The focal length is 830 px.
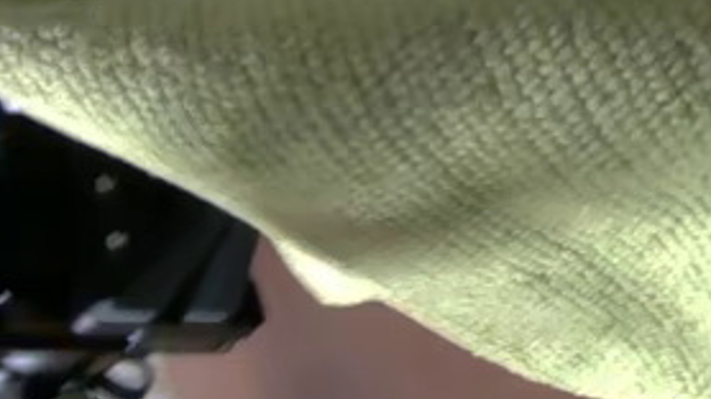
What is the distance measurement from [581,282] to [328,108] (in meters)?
0.03

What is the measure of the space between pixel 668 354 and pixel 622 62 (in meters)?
0.03

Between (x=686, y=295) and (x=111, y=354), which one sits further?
(x=111, y=354)

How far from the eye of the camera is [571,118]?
69 mm

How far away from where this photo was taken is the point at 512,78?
0.07m

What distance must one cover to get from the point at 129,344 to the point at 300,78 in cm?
22.4

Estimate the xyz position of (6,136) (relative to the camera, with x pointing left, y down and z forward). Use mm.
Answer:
(110, -21, 291)

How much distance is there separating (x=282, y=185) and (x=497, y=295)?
0.02 meters

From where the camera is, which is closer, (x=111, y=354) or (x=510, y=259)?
(x=510, y=259)

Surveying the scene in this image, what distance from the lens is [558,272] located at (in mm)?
81

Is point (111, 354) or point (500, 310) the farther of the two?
point (111, 354)

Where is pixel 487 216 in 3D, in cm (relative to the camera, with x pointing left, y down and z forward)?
(-1.3, 0.2, 7.9)

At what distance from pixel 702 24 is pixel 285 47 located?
1.47 inches

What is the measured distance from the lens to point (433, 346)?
23.1 centimetres

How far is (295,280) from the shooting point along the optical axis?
1.149 ft

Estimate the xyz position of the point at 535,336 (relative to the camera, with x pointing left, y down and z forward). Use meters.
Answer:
(-0.019, 0.015, 0.087)

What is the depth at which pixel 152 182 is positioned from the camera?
0.28m

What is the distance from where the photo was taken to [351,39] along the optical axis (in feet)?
0.25

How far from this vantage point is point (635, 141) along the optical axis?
0.07 meters

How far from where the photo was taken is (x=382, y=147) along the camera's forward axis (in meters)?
0.08
